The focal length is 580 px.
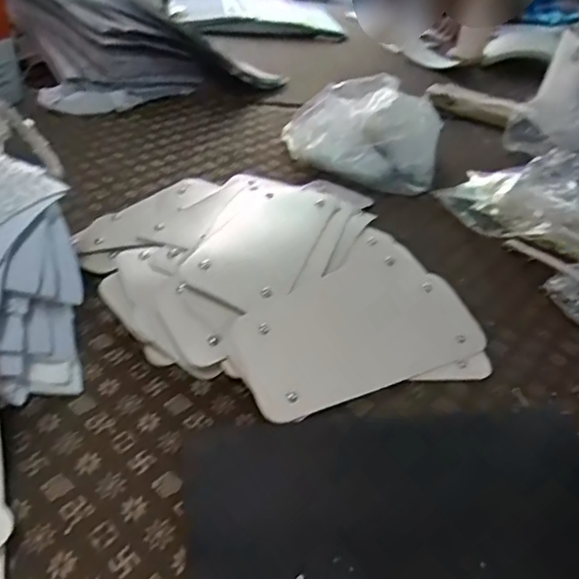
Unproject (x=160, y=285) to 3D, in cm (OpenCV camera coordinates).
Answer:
(-14.4, -0.4, 64.7)

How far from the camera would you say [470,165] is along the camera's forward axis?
1376 mm

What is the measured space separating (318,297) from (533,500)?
11.72 inches

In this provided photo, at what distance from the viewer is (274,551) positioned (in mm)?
527

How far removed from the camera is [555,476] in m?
0.555

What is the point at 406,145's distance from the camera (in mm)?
1022

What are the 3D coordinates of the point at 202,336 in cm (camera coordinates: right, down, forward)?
(-9.1, 4.9, 60.9)

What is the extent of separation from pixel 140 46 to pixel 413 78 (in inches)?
26.12

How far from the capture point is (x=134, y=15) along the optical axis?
1.156 meters

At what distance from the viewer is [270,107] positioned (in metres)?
1.210

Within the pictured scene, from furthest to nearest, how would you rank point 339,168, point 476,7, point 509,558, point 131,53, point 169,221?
1. point 476,7
2. point 131,53
3. point 339,168
4. point 169,221
5. point 509,558

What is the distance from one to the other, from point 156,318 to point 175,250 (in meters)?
0.125

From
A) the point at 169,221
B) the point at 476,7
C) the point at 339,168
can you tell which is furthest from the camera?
the point at 476,7

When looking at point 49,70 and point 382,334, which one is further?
point 49,70

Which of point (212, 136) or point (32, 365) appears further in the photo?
point (212, 136)

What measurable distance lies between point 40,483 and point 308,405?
25.7 centimetres

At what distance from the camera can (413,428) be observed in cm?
57.0

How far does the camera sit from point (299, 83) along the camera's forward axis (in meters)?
1.401

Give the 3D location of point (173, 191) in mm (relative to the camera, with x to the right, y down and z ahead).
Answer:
(-182, -153, 909)

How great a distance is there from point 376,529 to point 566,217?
56.4 cm

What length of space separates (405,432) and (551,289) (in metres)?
0.365

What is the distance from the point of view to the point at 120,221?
0.817m

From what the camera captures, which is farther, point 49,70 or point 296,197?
point 49,70
